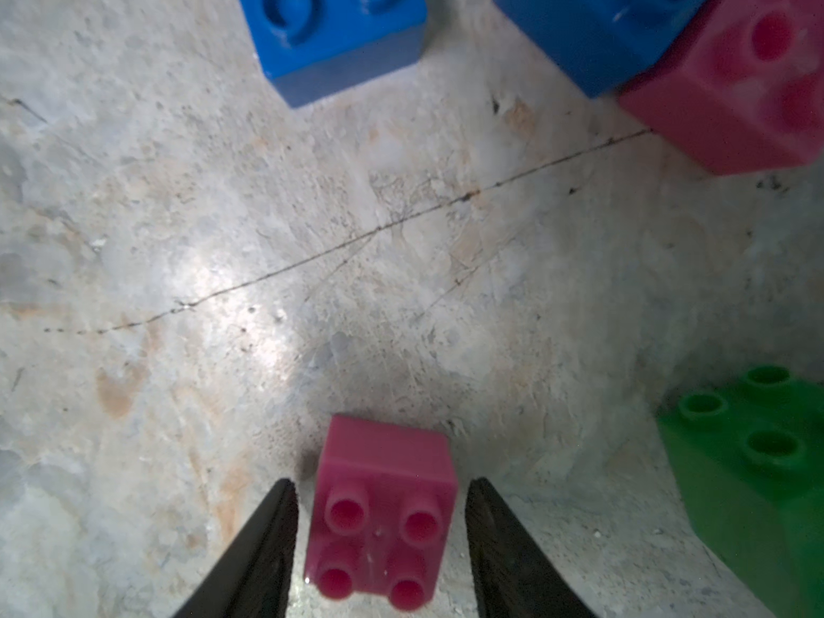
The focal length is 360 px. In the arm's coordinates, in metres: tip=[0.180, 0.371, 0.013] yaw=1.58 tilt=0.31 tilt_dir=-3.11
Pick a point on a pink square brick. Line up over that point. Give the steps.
Pink square brick: at (384, 510)
Spot straight below the gripper: (376, 499)
Offset right in the image: about 0.002 m
Offset up in the image: about 0.006 m, after correcting for the viewing angle (in raw pixels, the point is below the landing spot)
Image right, in the arm's axes = (cos(yaw), sin(yaw)) = (cos(1.58), sin(1.58)) = (-0.009, 1.000)
Image up, in the arm's axes = (-sin(yaw), cos(yaw)) = (-1.000, -0.009)
Move = offset right * image right + offset up * image up = 0.002 * (-0.009, 1.000) + 0.006 * (-1.000, -0.009) = (-0.006, 0.002) m
Goal = tip + move = (0.180, 0.371) + (-0.006, 0.002) = (0.174, 0.373) m
Length of the move = sqrt((-0.006)^2 + 0.002^2) = 0.006 m
Lined up before the move (within 0.02 m)? 0.006 < 0.02, so yes
